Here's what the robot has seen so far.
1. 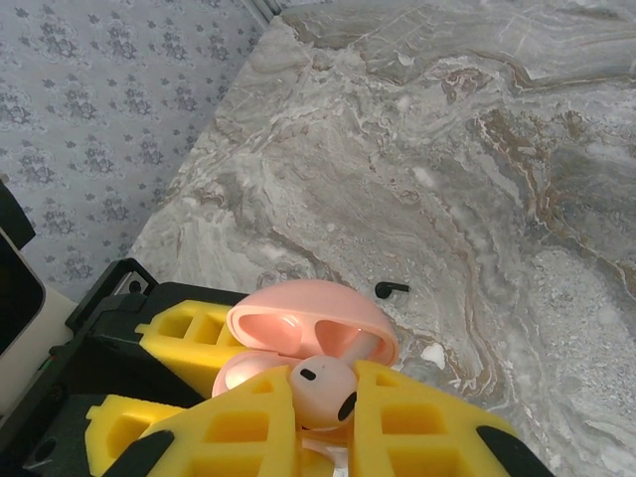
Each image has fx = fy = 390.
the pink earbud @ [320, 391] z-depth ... 0.080 m.
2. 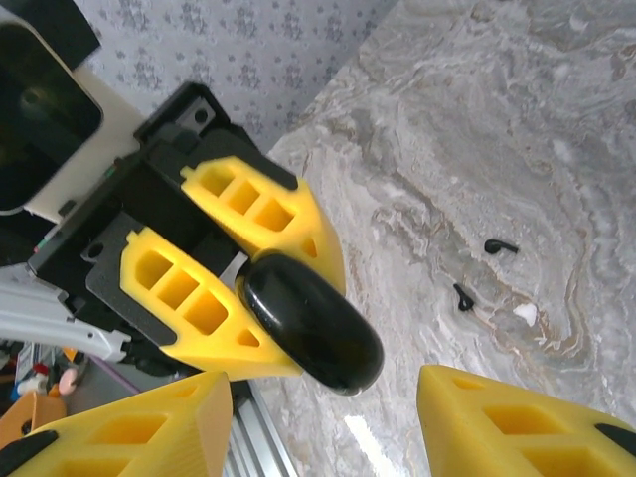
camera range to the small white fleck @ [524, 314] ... 0.358 m.
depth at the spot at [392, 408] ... 0.395 m.
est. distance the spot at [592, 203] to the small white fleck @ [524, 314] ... 0.124 m.
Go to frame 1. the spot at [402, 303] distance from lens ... 0.357 m.
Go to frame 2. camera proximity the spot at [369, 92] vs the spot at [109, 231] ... The spot at [109, 231].
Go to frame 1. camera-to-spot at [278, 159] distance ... 0.532 m.
